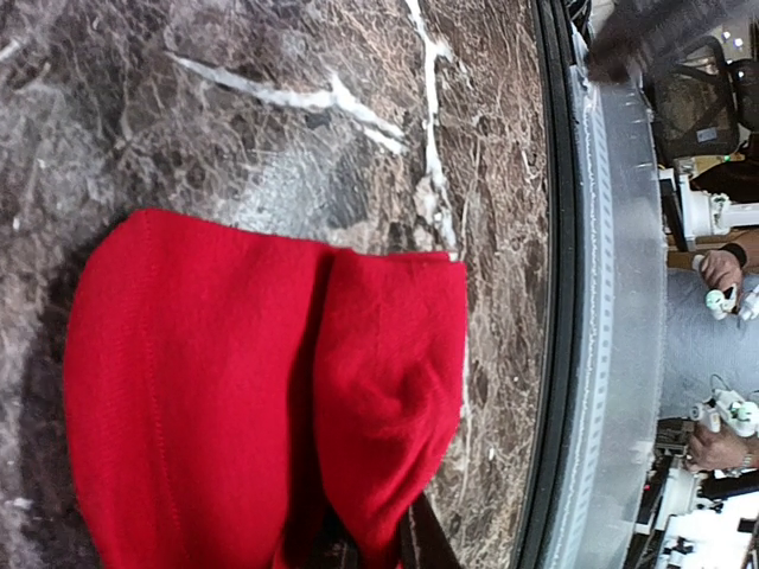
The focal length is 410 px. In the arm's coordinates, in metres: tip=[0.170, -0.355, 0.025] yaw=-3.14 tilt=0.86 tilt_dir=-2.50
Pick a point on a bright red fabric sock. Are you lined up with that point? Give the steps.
Bright red fabric sock: pixel (202, 319)
Spot straight below the gripper: (344, 482)
Offset right in the image ≈ -0.040 m
Offset up in the image ≈ 0.045 m
Image right, in the arm's axes = (cos(yaw), sin(yaw)) = (cos(-3.14), sin(-3.14)) = (-1.000, -0.002)
Image up, in the arm's axes = (-sin(yaw), cos(yaw)) = (0.002, -1.000)
Move = offset right * image right + offset up * image up = -0.040 * (-1.000, -0.002) + 0.045 * (0.002, -1.000) = (0.040, -0.045) m
Target = tip + move = (0.170, -0.355) + (0.040, -0.045) = (0.210, -0.400) m
Length of the move = sqrt(0.040^2 + (-0.045)^2) = 0.060 m
Lined up (within 0.02 m)? 0.060 >= 0.02, so no
